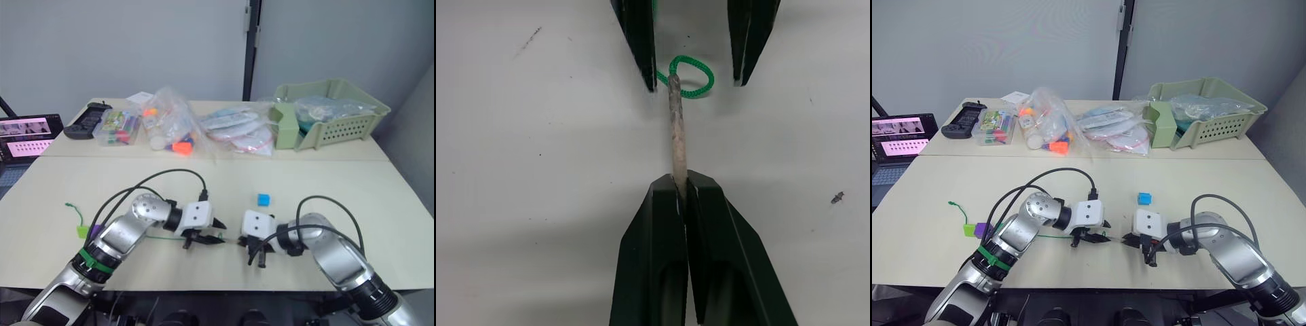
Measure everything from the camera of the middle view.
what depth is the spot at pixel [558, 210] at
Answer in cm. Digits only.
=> 10.3
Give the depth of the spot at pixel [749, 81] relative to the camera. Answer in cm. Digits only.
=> 12.3
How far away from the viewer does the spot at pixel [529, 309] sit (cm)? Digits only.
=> 9.4
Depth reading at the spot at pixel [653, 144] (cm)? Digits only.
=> 11.2
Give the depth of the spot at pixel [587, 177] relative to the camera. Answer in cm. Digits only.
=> 10.7
